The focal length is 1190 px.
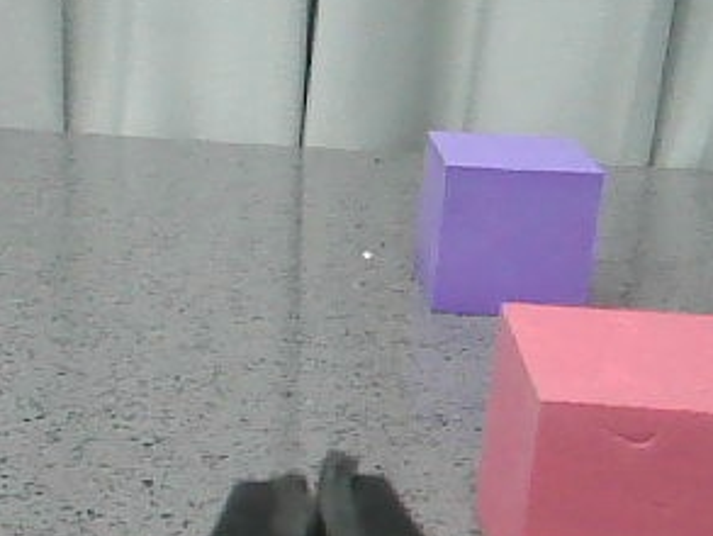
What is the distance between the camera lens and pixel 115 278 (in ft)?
1.578

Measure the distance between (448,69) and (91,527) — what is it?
1.573 feet

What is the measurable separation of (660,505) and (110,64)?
1.708 feet

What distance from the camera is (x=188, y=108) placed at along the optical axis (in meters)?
0.714

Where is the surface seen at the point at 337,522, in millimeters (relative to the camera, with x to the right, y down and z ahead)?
(-2, 23, 109)

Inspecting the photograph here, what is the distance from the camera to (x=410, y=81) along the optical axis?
0.721 metres

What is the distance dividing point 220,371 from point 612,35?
0.399 m

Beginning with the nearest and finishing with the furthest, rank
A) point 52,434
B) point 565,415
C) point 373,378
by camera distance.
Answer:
1. point 565,415
2. point 52,434
3. point 373,378

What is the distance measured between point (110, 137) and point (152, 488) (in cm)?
42.2

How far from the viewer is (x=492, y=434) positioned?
12.26 inches

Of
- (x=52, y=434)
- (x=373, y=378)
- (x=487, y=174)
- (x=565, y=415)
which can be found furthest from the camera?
(x=487, y=174)

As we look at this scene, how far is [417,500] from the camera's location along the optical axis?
0.330m

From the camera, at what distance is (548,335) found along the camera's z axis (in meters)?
0.293

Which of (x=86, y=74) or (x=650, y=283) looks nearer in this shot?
(x=650, y=283)

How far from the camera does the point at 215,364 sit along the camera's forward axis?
0.407m

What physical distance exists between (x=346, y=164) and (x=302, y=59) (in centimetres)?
7.1

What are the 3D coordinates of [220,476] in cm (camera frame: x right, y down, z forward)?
(-3.8, 5.9, 33.4)

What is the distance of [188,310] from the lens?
1.483ft

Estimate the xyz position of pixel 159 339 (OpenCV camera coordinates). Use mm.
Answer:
(-71, 26, 424)

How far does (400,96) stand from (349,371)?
0.344 meters

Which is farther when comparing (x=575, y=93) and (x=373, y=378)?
(x=575, y=93)

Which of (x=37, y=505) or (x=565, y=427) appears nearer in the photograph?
(x=565, y=427)

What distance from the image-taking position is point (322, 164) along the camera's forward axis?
684mm
